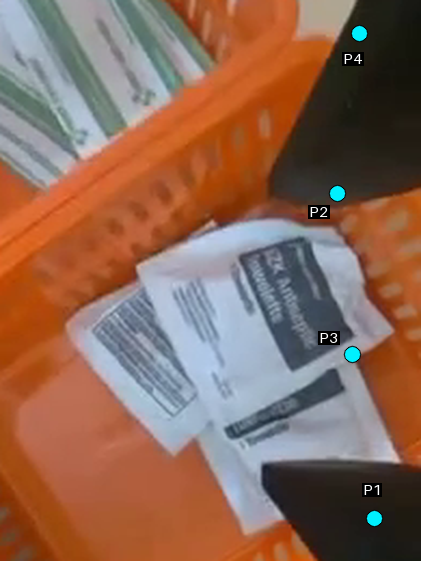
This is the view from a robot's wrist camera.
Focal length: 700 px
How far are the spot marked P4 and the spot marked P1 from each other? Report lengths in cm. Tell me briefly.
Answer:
Looks like 5.3 centimeters.
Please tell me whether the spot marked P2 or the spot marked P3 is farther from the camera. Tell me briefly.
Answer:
I'd go with the spot marked P3.
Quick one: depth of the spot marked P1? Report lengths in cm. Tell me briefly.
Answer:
The camera is 7.5 centimeters from the spot marked P1.
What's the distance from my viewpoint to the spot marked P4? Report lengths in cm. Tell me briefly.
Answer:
That's 8.1 centimeters.
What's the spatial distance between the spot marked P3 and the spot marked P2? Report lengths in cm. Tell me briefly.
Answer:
That's roughly 9.8 centimeters.
